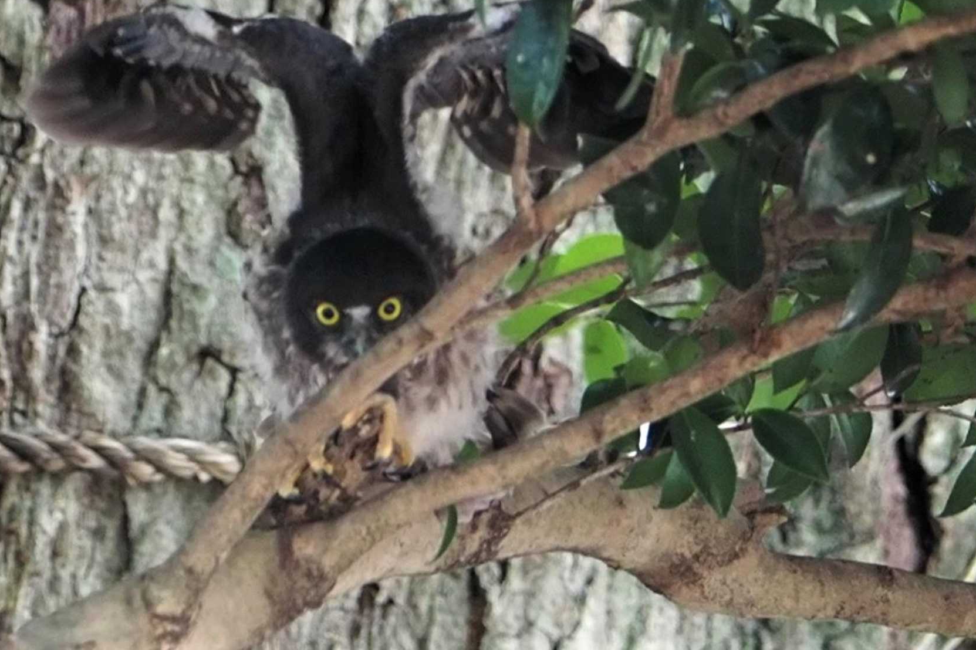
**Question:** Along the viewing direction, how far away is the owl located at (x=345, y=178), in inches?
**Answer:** 44.3

